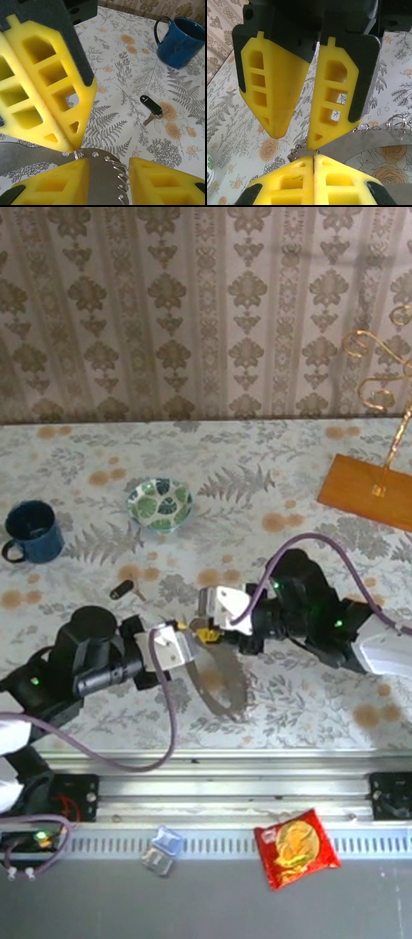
[request] Is the black key seen at (151, 104) left or right of the gripper, and by how much? Measure in meters.
[reply] Right by 0.08 meters.
[request] Does the TCP fall short of the black key seen at (151, 104) after 0.08 meters along its heading? True or false?
[reply] True.
